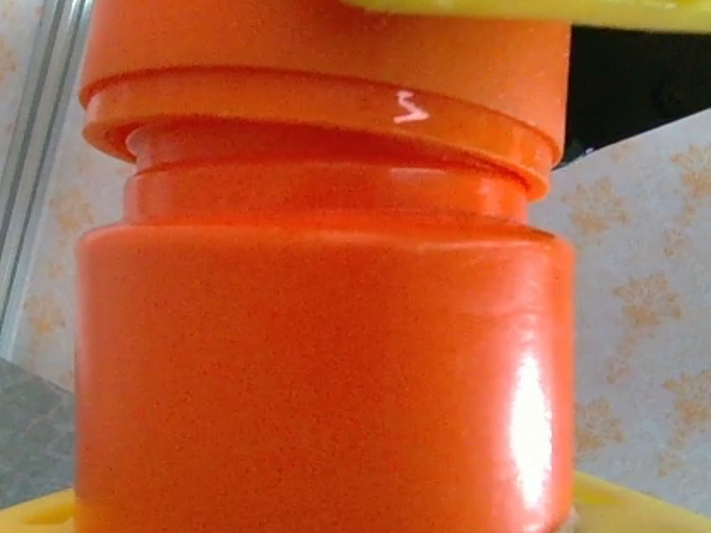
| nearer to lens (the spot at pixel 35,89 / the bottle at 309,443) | the bottle at 309,443 |
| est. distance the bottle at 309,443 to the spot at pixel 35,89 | 29 in |
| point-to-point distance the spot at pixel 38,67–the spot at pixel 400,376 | 29 in |
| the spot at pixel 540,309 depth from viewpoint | 2 in |
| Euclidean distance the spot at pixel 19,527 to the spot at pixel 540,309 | 2 in |
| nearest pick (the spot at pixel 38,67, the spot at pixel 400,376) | the spot at pixel 400,376 |
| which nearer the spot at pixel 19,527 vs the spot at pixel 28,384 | the spot at pixel 19,527 |
